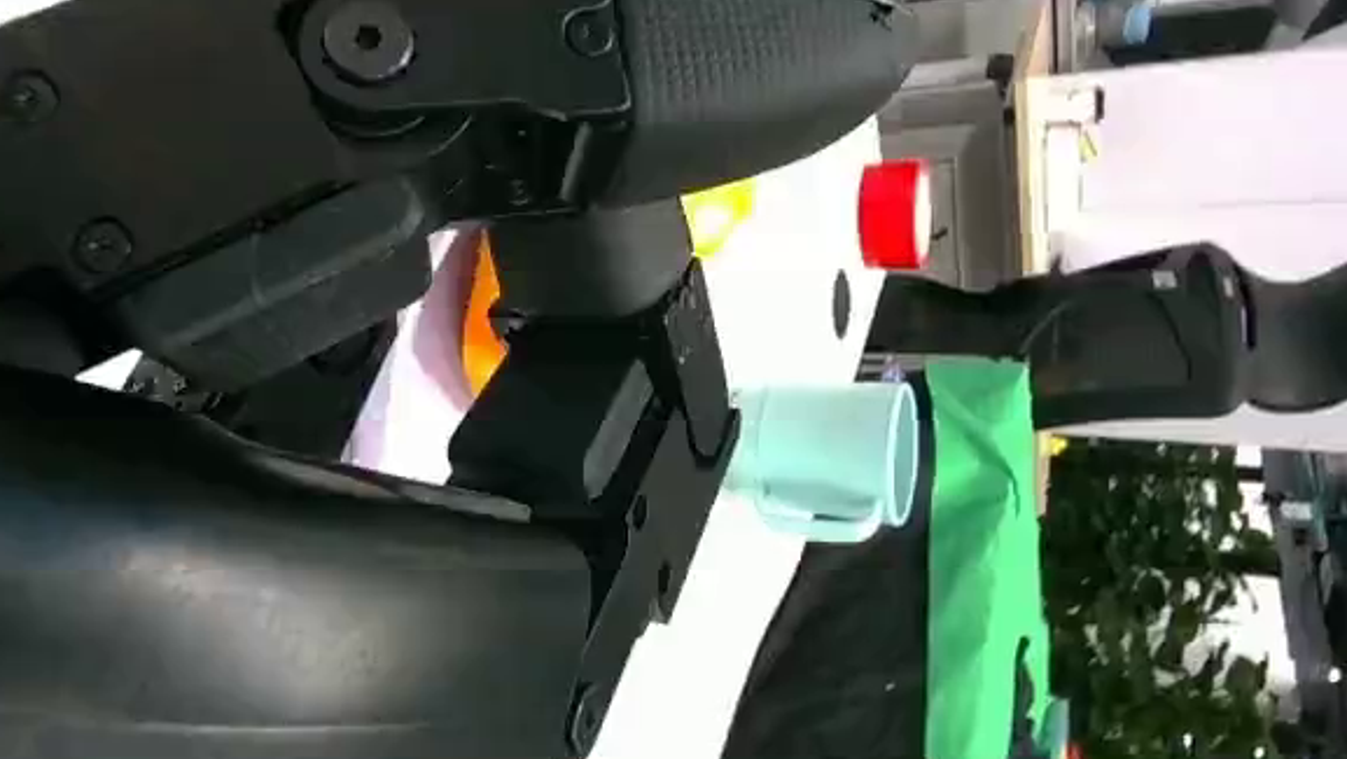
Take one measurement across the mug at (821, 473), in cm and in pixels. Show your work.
Physical size ≈ 8.3 cm
Edge pixels: (821, 388), (821, 542)
Size in pixels = 542 - 388 = 154 px
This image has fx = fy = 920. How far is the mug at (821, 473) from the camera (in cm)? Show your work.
Depth = focal length · physical size / size in pixels = 920 · 8.3 / 154 = 49.6 cm
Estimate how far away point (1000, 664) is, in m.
0.941
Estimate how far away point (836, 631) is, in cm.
96.6
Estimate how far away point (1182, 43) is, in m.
1.847
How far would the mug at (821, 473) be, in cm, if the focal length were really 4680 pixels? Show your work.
Depth = focal length · physical size / size in pixels = 4680 · 8.3 / 154 = 252.2 cm
